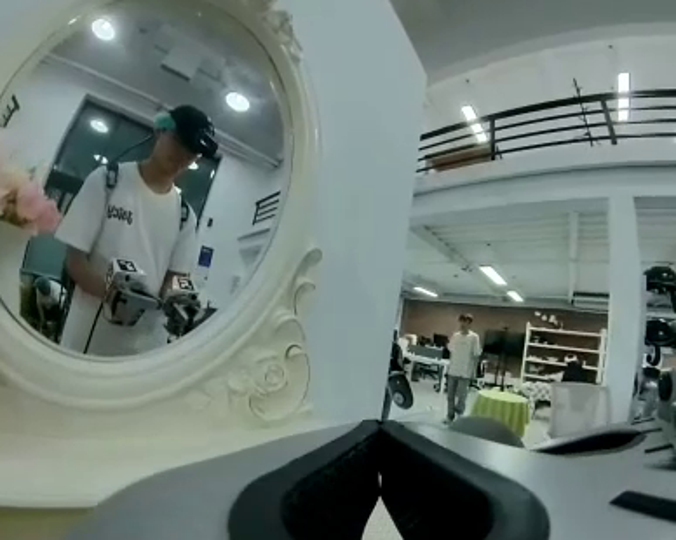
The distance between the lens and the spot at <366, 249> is 2.0 feet.
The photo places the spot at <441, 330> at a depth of 17.5 feet.
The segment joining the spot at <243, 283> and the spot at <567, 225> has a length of 11.2 feet.
